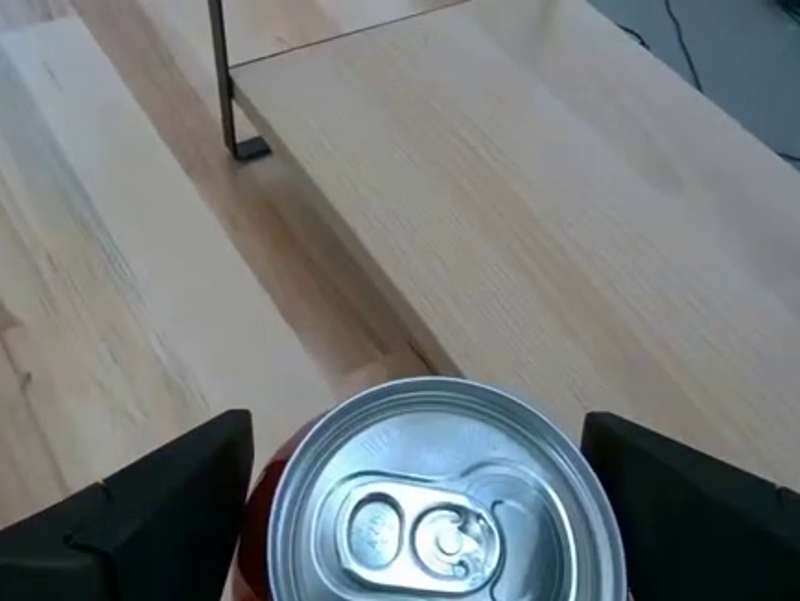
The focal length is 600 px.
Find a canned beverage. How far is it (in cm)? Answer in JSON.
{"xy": [434, 552], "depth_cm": 8.2}
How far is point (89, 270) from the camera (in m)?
0.250
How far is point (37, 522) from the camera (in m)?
0.065
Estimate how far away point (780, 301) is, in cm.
21.6
